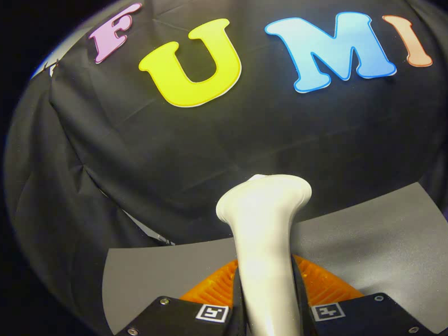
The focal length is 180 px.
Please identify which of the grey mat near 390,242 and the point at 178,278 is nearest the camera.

grey mat near 390,242

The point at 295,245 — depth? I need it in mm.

146

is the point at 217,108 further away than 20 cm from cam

Yes

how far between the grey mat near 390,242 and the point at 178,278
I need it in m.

0.221

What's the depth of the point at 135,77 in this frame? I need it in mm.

499

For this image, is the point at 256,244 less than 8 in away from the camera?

Yes

